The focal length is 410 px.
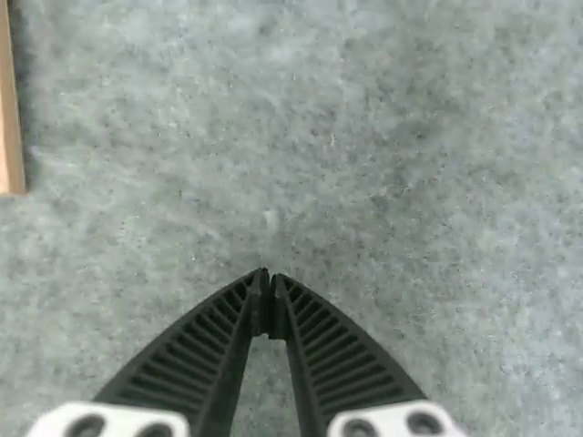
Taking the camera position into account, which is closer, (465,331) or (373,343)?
(373,343)

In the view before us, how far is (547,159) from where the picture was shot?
15.0 cm

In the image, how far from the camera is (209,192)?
0.447 ft

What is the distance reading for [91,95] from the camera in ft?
0.443

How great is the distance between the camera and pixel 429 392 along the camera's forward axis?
14.0 cm

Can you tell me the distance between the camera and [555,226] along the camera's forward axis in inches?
5.85

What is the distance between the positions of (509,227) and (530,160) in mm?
26

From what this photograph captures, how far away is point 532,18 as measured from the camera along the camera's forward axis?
15.4 centimetres

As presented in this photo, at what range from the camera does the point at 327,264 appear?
0.139 metres

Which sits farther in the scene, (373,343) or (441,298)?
(441,298)

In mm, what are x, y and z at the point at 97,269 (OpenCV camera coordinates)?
(-60, 18, 131)

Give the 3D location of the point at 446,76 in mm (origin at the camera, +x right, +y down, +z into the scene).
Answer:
(57, -49, 149)

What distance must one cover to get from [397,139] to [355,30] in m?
0.041

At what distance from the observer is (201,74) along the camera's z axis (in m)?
0.140

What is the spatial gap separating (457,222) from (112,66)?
0.421 ft

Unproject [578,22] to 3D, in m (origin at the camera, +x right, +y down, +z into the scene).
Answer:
(0.110, -0.072, 0.155)

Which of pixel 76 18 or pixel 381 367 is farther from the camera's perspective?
pixel 76 18

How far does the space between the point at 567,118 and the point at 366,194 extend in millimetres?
81

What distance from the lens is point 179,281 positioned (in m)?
0.133

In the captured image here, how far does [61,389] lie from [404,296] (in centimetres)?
11.3
